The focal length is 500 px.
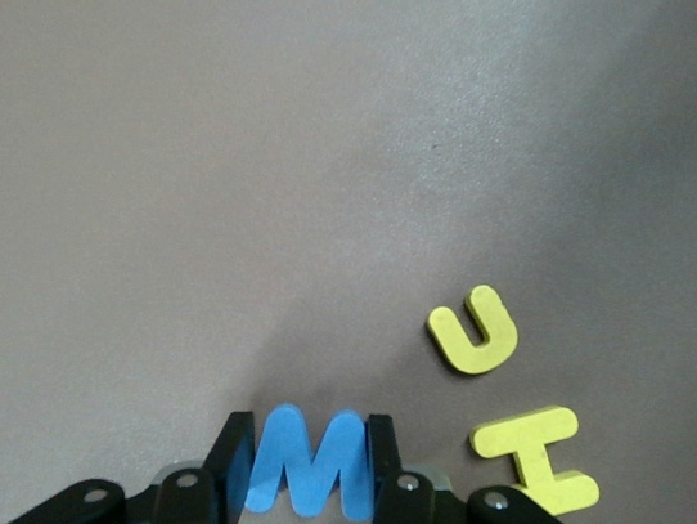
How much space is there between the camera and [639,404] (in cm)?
15.4

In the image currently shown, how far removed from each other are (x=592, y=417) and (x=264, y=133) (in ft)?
0.461

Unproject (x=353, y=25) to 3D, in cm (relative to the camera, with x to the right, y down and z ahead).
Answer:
(0.2, -8.3, 17.5)

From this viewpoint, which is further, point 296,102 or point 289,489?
point 296,102

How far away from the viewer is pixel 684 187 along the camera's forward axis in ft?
0.535

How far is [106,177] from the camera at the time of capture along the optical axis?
171 mm

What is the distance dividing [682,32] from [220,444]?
0.654ft

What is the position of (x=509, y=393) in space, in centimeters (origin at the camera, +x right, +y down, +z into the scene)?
(5.1, 4.1, 15.6)

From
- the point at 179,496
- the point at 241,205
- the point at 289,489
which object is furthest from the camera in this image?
the point at 241,205

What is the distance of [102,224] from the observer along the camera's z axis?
16.9 cm

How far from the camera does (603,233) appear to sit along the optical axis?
16.2cm

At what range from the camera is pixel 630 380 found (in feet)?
0.510

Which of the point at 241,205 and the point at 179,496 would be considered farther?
the point at 241,205

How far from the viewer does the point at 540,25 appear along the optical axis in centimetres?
17.3

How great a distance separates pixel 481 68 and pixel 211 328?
0.415ft

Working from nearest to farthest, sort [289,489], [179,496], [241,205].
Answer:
1. [179,496]
2. [289,489]
3. [241,205]

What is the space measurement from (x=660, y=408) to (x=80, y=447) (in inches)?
7.25

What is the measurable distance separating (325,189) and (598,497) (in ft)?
0.414

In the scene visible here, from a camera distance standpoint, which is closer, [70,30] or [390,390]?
[390,390]

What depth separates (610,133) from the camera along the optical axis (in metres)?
0.167

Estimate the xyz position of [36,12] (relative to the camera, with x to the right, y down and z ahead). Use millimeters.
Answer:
(-114, -91, 180)

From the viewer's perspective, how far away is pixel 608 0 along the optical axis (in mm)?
173

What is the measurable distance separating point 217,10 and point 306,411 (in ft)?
0.468
